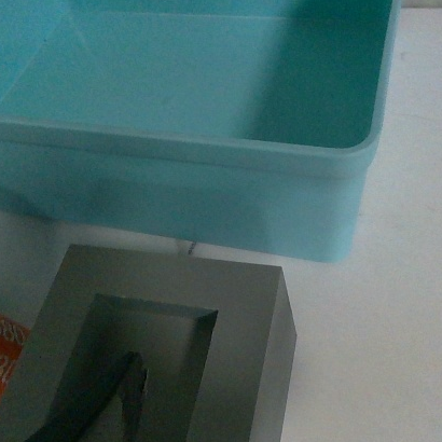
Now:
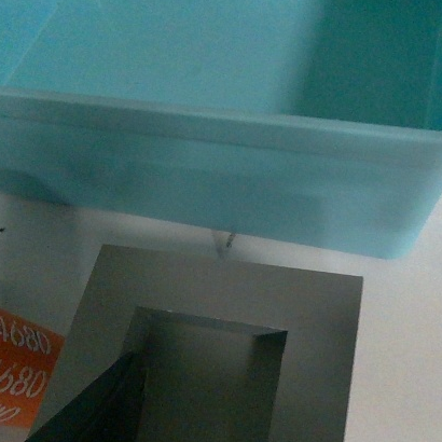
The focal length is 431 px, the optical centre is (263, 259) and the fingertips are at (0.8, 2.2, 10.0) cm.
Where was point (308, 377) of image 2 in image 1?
[232, 347]
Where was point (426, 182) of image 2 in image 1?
[340, 192]
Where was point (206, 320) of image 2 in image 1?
[153, 304]
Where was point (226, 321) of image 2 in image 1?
[170, 304]
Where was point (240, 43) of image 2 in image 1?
[207, 72]
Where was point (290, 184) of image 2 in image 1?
[235, 196]
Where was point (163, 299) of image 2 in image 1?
[118, 287]
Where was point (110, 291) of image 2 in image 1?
[74, 281]
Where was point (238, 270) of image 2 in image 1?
[183, 262]
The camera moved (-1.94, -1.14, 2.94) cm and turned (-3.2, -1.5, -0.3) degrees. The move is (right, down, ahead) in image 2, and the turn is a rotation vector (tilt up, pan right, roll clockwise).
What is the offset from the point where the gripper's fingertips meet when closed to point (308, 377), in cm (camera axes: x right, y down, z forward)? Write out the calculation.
Same point in image 1: (232, 347)
Lens distortion: small
Corrected for the turn = (232, 347) rotated by (3.2, 1.5, 0.3) degrees = (243, 322)
Shift in x = 243 - 308 = -65 px
Pixels from centre = 243 - 263 = -20 px
Depth = (focal length * move right - pixels from centre * move ahead) / shift = (431 * (-1.94) - (-20) * 2.94) / (-65) = (-836.14 - (-58.8)) / (-65) = -777.34 / (-65) = 12.0 cm
Right of the camera = (x - centre x) * depth / focal length = (308 - 263) * 12.0 / 431 = 1.3 cm
Down from the camera = (y - centre y) * depth / focal length = (377 - 259) * 12.0 / 431 = 3.3 cm
From the fingertips = (right, down, depth) - fingertips = (1.3, 3.3, 12.0) - (0.8, 2.2, 10.0) = (0.5, 1.1, 2.0) cm
Is that point where the fingertips would close? no
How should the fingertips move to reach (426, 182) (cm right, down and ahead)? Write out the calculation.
Same point in image 1: (340, 192)
Lens distortion: small
Corrected for the turn = (340, 192) rotated by (3.2, 1.5, 0.3) degrees = (353, 167)
Shift in x = 353 - 426 = -73 px
Pixels from centre = 353 - 263 = 90 px
Depth = (focal length * move right - pixels from centre * move ahead) / shift = (431 * (-1.94) - 90 * 2.94) / (-73) = (-836.14 - 264.6) / (-73) = -1100.74 / (-73) = 15.1 cm
Right of the camera = (x - centre x) * depth / focal length = (426 - 263) * 15.1 / 431 = 5.7 cm
Down from the camera = (y - centre y) * depth / focal length = (182 - 259) * 15.1 / 431 = -2.7 cm
From the fingertips = (right, down, depth) - fingertips = (5.7, -2.7, 15.1) - (0.8, 2.2, 10.0) = (4.9, -4.9, 5.1) cm
Is that point where the fingertips would close? no
